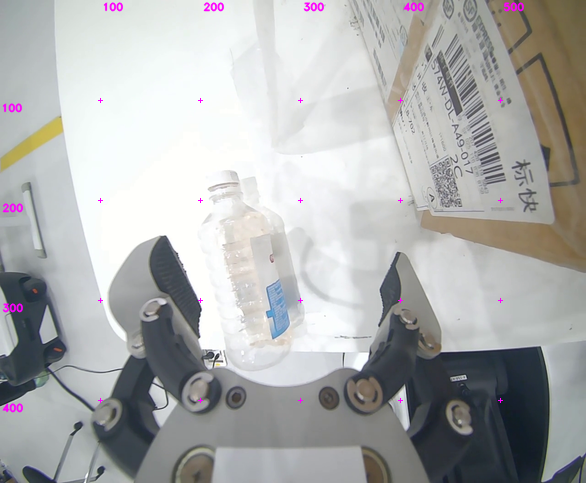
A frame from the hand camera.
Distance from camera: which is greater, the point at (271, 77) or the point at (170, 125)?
point at (170, 125)

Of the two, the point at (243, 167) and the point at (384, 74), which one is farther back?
point at (243, 167)

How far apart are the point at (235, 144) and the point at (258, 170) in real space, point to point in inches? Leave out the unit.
1.4

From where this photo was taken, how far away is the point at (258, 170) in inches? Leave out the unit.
8.9

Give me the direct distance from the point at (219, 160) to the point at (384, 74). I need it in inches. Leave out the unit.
6.6

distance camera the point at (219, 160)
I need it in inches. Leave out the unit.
9.2

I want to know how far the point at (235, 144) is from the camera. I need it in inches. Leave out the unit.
8.9

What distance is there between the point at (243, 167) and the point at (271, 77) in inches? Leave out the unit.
3.5

